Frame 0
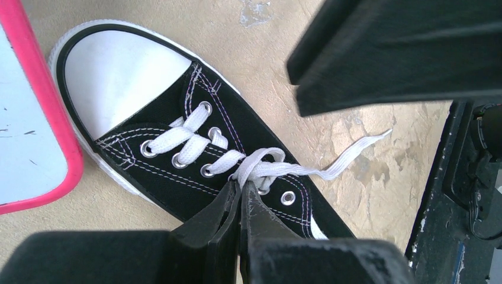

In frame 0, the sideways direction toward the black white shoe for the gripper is left.
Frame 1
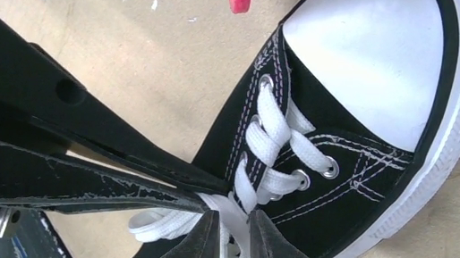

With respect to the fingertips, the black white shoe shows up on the right side of the frame.
